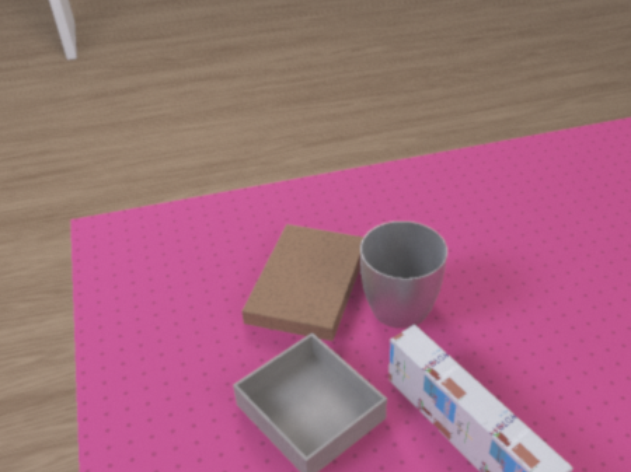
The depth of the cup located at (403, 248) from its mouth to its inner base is 3 inches.
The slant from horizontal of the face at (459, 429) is 90°.
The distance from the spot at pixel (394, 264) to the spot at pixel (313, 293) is 3 inches.
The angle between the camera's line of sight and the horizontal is 41°.
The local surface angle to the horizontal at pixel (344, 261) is 0°.
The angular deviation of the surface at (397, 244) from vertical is 4°.
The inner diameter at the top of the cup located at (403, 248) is 3 inches.
